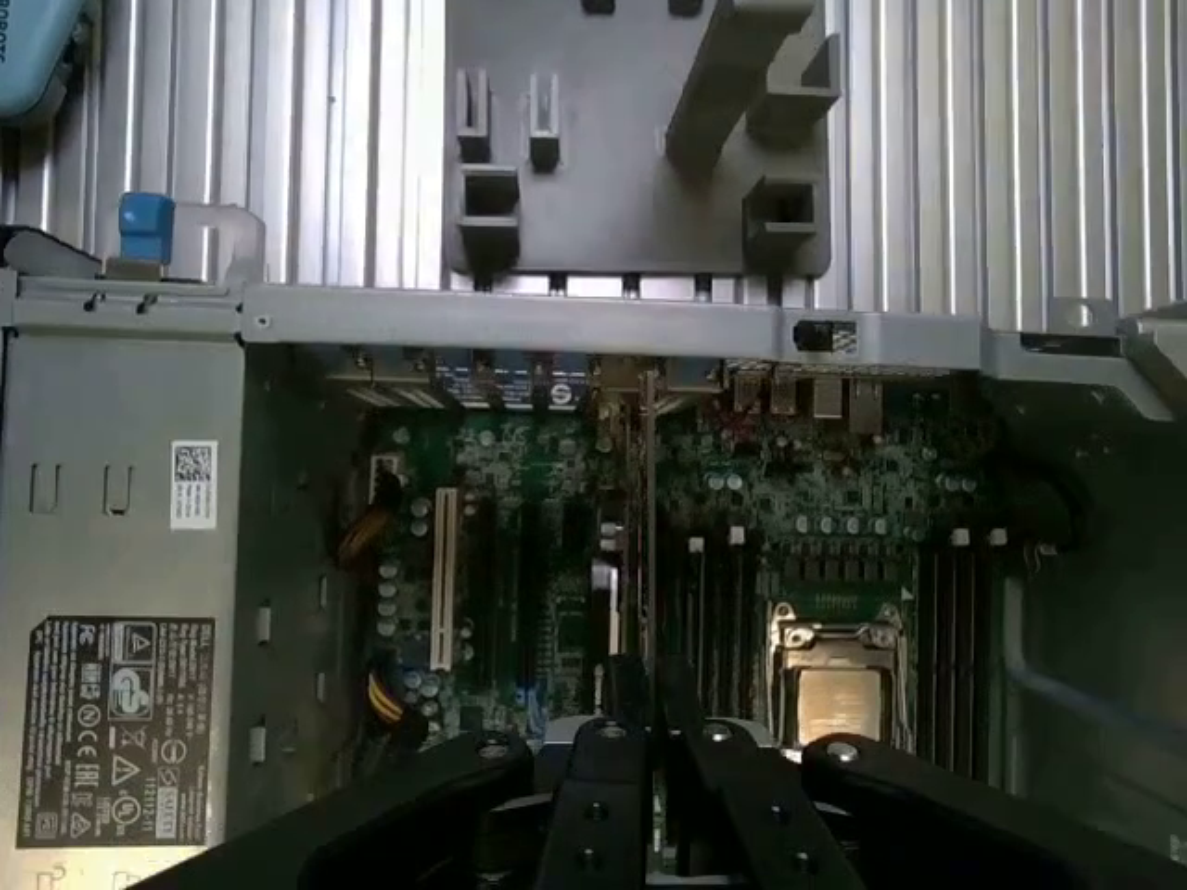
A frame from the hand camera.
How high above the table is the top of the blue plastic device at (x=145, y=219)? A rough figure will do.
around 16 cm
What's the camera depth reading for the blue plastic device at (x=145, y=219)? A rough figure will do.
around 22 cm
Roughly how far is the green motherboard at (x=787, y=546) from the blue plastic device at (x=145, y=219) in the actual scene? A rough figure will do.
around 30 cm
